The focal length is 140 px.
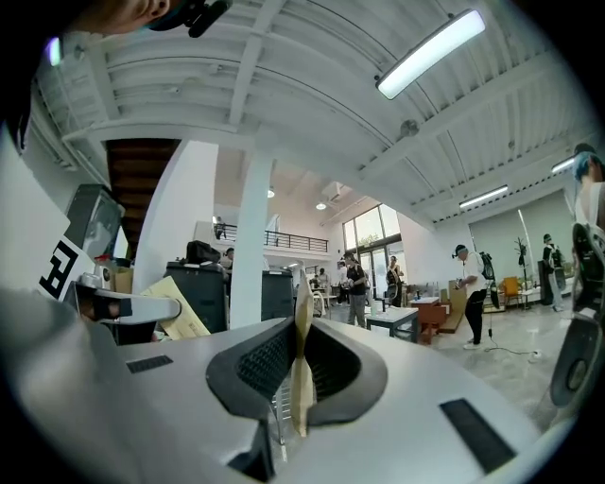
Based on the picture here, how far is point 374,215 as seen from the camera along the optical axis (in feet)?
19.35

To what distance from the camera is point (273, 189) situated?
6234 mm

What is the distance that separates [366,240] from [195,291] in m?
6.42

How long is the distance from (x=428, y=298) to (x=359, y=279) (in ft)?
4.98

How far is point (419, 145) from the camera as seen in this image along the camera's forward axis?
1.24m

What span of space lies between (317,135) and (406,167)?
4.994 ft

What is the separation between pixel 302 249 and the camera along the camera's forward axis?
7.13 meters

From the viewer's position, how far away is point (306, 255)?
7102mm

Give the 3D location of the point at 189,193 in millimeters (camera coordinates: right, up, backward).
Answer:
(-1522, 725, -1541)

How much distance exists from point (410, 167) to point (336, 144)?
1.32 meters

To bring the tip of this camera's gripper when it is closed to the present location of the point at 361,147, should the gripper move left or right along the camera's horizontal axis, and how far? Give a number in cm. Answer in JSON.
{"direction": "right", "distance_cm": 78.4}

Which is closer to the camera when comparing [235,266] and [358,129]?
[235,266]

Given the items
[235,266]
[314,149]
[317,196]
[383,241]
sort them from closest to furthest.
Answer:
1. [235,266]
2. [314,149]
3. [383,241]
4. [317,196]

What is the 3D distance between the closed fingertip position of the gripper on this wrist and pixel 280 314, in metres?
1.47

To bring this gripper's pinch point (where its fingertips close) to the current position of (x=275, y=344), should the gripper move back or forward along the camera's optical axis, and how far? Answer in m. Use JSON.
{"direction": "back", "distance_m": 0.030}

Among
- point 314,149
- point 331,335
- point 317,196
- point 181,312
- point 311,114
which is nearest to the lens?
point 331,335

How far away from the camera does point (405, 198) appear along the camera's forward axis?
2.65m

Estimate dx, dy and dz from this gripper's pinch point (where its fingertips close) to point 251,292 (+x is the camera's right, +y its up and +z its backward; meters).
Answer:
(-0.351, -0.257, -0.824)

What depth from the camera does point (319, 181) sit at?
228.02 inches

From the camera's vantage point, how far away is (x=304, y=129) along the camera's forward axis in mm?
1390

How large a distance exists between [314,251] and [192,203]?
5832 millimetres

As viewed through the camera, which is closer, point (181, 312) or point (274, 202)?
point (181, 312)

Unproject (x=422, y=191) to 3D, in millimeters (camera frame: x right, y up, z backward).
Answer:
(2423, 1155, -2330)

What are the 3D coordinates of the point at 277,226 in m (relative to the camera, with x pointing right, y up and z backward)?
(-1.343, 1.080, -7.154)

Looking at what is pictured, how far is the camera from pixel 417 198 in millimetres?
2605

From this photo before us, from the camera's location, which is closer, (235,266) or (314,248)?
(235,266)

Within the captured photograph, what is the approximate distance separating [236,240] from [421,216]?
4.28 m
